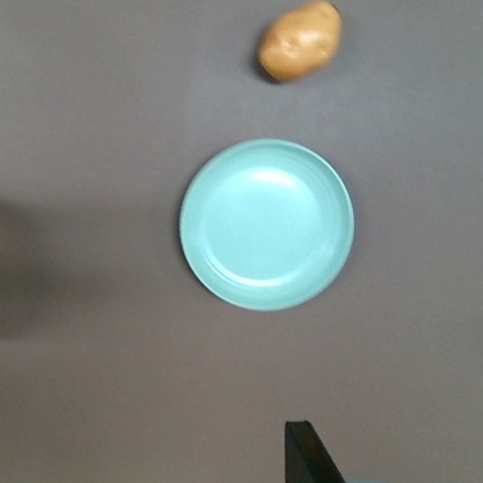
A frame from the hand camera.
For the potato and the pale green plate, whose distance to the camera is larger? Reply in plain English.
Between the potato and the pale green plate, the greater distance from the camera belongs to the pale green plate.

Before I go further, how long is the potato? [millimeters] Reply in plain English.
Along its longest axis, the potato measures 90 millimeters.

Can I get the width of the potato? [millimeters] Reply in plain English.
The potato measures 64 millimeters across.

